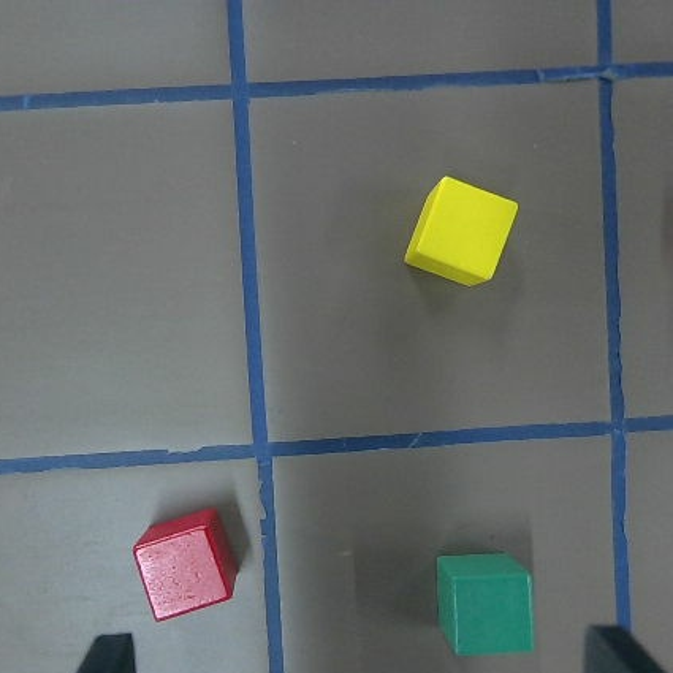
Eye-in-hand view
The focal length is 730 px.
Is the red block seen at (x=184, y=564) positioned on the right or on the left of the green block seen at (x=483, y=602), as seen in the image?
Left.
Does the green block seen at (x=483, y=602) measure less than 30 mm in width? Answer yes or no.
No.
